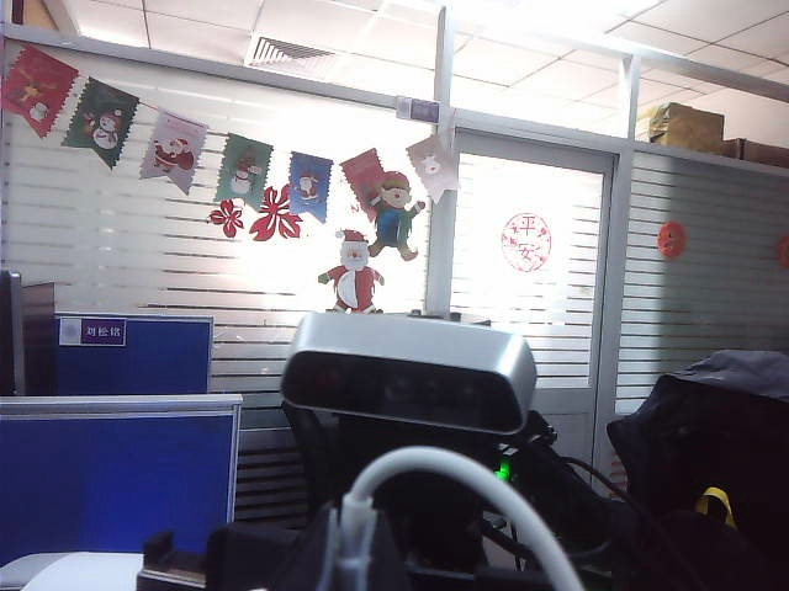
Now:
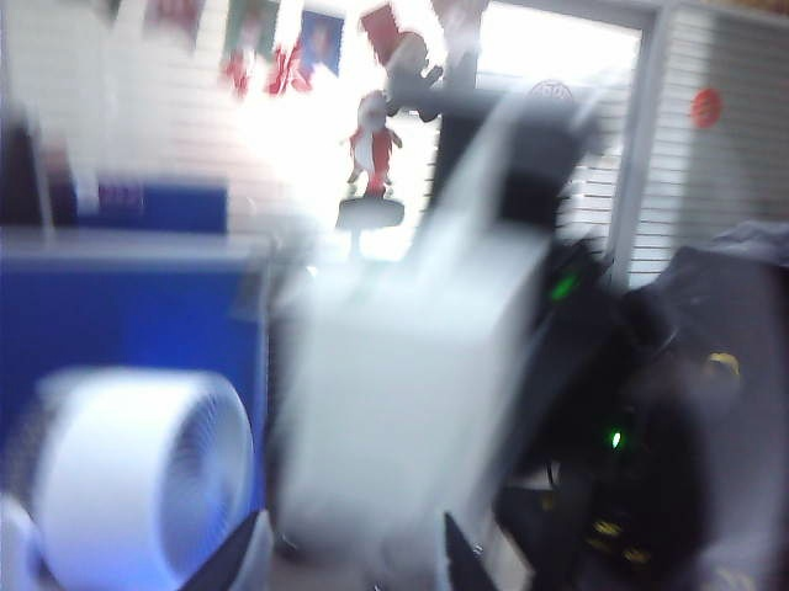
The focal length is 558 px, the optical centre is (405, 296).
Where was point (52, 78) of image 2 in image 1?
[52, 213]
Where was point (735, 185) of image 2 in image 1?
[706, 311]
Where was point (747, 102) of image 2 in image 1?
[709, 235]
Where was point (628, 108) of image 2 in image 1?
[598, 242]
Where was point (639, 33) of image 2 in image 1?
[600, 177]
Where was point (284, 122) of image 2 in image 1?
[272, 253]
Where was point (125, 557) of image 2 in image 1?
out of view
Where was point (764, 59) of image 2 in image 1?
[722, 197]
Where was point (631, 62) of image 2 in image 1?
[598, 201]
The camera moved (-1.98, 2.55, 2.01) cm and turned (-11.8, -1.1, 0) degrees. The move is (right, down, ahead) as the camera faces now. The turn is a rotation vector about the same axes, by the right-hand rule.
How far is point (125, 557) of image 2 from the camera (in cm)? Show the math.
In image 1: out of view, so can't triangulate
Depth by eye: about 44.8 cm
